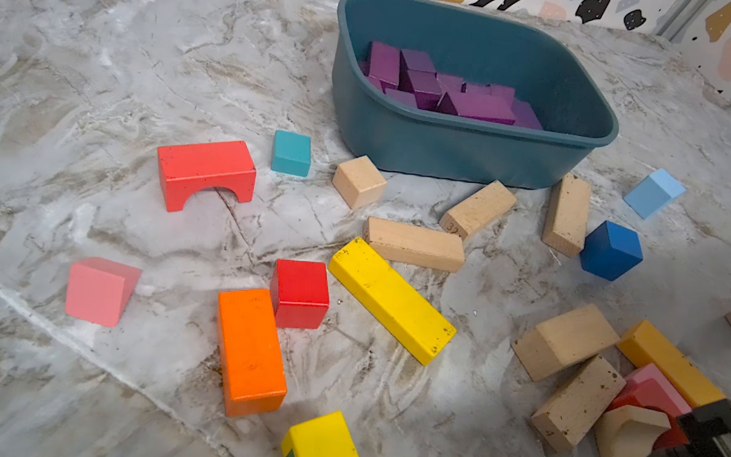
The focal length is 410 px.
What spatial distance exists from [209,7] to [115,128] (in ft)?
0.597

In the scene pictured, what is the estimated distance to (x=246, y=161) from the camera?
0.887 feet

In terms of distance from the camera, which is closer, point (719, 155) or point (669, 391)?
point (669, 391)

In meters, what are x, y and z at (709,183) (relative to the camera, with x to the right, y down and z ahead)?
(0.384, -0.043, 0.539)

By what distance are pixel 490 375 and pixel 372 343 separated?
0.269 feet

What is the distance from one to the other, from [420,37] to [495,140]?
150 mm

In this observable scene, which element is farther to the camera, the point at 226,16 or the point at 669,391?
the point at 226,16

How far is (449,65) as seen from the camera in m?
0.465

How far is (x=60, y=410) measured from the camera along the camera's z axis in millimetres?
173

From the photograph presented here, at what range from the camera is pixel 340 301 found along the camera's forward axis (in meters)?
0.267

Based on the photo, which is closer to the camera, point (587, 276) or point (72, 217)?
point (72, 217)

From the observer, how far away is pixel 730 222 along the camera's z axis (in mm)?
502

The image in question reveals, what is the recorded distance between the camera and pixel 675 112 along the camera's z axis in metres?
0.629

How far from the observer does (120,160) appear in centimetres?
26.9

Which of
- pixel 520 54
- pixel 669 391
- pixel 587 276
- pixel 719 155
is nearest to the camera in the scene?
pixel 669 391

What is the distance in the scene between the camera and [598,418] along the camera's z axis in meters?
0.278

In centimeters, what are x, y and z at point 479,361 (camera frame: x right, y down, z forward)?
(7.4, 8.4, 27.9)

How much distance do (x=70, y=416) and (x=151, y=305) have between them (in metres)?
0.066

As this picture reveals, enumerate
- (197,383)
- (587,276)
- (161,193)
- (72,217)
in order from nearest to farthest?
(197,383) → (72,217) → (161,193) → (587,276)

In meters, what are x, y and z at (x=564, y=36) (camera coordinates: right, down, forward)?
(0.270, -0.244, 0.659)

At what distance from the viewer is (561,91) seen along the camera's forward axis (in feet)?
1.521

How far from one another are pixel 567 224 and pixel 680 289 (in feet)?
0.403

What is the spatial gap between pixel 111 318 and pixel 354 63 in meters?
0.227
